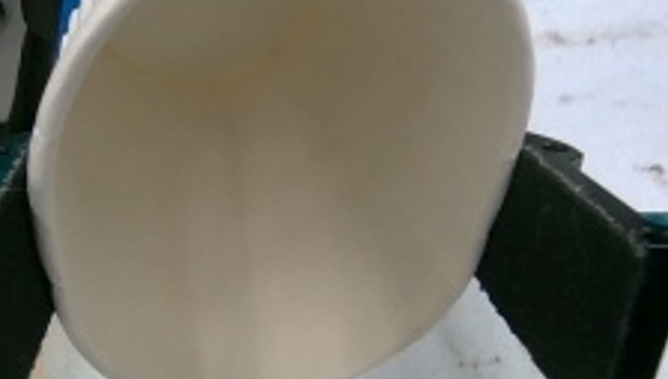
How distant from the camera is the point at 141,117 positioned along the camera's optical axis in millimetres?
133

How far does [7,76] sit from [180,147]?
188.9 cm

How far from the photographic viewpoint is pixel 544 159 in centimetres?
10.2

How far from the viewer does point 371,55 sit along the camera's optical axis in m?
0.12

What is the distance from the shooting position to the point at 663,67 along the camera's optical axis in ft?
1.22

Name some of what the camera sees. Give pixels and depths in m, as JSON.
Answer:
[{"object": "cup", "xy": [272, 150], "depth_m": 0.143}]

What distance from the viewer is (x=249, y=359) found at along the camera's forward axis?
0.11m

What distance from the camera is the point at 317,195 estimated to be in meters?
0.13

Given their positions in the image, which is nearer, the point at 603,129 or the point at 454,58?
the point at 454,58

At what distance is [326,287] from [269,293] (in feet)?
0.04

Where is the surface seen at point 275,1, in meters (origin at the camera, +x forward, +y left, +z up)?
(0.140, 0.013, 0.040)

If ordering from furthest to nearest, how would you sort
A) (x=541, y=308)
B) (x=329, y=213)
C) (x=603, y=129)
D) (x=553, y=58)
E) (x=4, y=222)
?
(x=553, y=58) > (x=603, y=129) > (x=329, y=213) > (x=541, y=308) > (x=4, y=222)

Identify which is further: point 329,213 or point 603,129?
point 603,129

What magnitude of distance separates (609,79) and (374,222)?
0.28 metres

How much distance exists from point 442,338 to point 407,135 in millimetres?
132

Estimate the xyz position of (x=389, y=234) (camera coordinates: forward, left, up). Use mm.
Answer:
(122, -10, -8)

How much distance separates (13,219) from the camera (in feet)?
0.26

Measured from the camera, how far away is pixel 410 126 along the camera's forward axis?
115 mm
